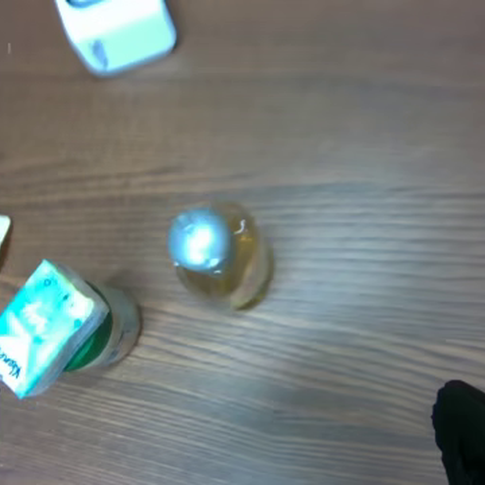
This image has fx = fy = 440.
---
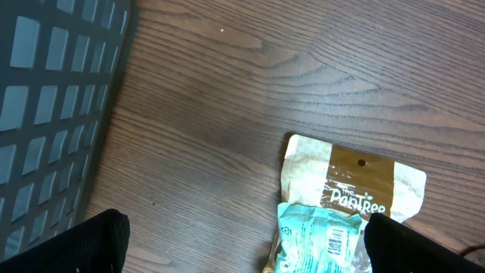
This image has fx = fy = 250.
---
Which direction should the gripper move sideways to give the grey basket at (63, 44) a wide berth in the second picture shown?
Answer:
right
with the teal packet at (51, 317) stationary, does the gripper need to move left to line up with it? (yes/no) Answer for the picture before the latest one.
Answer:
yes
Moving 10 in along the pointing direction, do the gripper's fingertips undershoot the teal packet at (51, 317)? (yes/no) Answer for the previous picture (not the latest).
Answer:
no
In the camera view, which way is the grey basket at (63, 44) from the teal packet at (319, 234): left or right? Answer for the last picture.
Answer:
left
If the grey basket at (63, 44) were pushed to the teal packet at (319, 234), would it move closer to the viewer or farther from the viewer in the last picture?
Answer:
farther
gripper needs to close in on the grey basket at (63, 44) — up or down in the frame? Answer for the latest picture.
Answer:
up
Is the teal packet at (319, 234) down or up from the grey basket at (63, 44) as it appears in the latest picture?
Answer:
down
